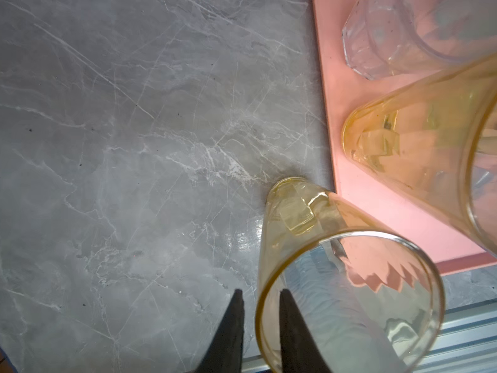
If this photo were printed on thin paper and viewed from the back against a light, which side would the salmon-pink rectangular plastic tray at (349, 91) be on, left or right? left
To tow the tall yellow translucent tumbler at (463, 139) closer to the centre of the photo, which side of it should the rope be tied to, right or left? left
